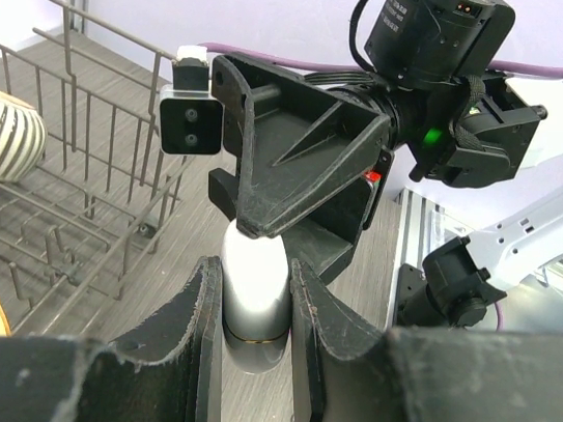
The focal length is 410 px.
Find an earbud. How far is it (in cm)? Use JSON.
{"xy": [256, 266], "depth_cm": 12.8}
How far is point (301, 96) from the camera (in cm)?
19.2
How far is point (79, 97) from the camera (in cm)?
63.8
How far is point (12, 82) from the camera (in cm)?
60.7
